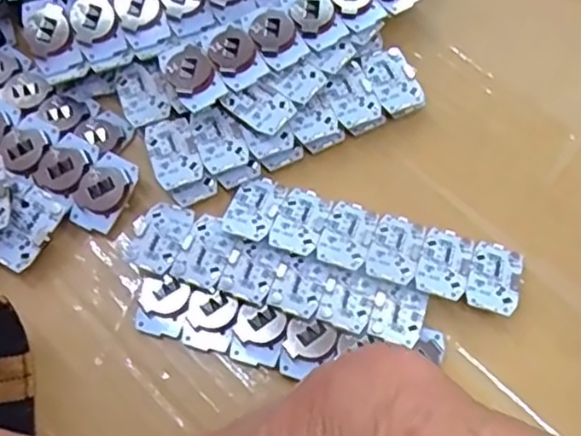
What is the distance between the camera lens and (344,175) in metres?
0.26

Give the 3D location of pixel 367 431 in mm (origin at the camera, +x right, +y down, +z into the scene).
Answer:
(14, 39, 120)

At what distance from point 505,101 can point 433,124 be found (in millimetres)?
32

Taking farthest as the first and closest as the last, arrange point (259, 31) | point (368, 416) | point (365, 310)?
point (259, 31) → point (365, 310) → point (368, 416)

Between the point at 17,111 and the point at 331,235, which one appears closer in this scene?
the point at 331,235

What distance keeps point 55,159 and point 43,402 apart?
0.09 m

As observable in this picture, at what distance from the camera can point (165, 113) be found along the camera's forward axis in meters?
0.26

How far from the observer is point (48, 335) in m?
0.24

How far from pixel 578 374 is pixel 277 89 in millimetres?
150

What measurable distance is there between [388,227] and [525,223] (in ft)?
0.17

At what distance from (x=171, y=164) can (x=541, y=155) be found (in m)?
0.14

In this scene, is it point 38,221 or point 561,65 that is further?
point 561,65

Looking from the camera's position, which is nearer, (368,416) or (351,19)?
(368,416)

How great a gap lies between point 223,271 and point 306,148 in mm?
59

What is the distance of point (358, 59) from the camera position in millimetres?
264

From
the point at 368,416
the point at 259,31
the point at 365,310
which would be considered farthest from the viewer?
the point at 259,31

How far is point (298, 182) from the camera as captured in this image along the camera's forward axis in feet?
0.84

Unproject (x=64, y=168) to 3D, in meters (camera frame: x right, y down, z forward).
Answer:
(-0.086, -0.019, 0.254)

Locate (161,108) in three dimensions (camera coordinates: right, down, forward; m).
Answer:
(-0.051, -0.043, 0.263)

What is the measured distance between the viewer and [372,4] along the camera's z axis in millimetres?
263

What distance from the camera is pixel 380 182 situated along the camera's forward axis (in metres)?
0.26

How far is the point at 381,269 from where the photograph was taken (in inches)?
9.17

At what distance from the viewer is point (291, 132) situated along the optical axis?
253 millimetres
